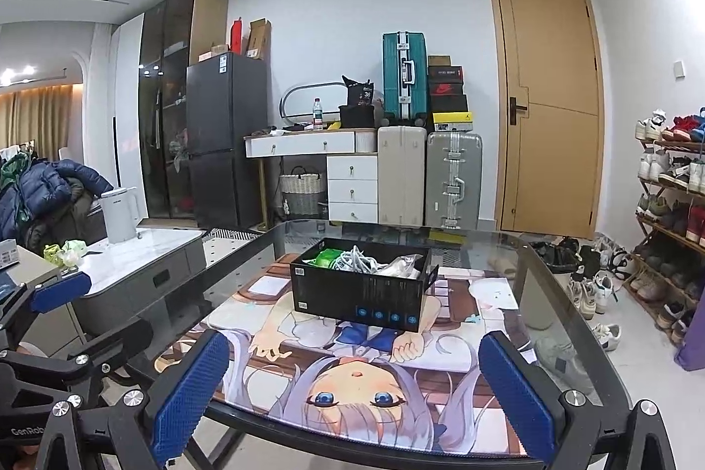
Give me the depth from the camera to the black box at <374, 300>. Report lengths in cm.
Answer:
36.9
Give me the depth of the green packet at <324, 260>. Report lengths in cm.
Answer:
41.9
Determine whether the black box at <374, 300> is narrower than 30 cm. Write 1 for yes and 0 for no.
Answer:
1
